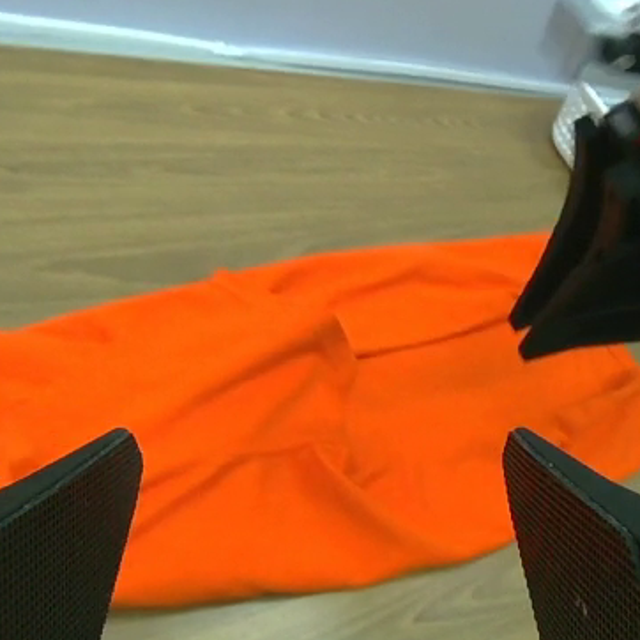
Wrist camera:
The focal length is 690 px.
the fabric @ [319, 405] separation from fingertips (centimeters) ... 31.2
